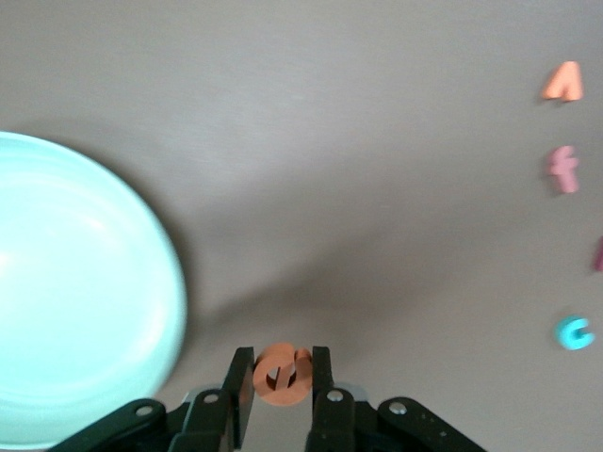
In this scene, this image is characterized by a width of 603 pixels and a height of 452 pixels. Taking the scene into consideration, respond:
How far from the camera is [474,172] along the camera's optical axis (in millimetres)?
252

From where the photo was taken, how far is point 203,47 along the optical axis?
8.75 inches

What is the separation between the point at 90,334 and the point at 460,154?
0.901ft

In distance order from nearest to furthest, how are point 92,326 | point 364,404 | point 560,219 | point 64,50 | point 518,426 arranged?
point 364,404 < point 64,50 < point 92,326 < point 560,219 < point 518,426

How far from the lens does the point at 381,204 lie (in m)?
0.25

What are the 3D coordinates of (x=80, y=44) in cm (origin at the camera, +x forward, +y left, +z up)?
(21.6, 13.3, 11.1)

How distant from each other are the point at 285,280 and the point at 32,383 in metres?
0.18

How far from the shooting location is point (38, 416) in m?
0.24

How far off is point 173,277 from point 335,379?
0.462 ft

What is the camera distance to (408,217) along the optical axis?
0.830ft

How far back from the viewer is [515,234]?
0.26m

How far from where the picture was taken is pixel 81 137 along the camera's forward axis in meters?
0.22

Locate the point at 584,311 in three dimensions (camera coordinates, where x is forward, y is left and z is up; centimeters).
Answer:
(27.9, -21.6, -6.3)

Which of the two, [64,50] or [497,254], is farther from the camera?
[497,254]

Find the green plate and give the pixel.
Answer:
(75, 282)

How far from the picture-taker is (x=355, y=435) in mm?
104

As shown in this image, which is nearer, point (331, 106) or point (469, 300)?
point (331, 106)

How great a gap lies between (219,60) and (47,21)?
100 mm
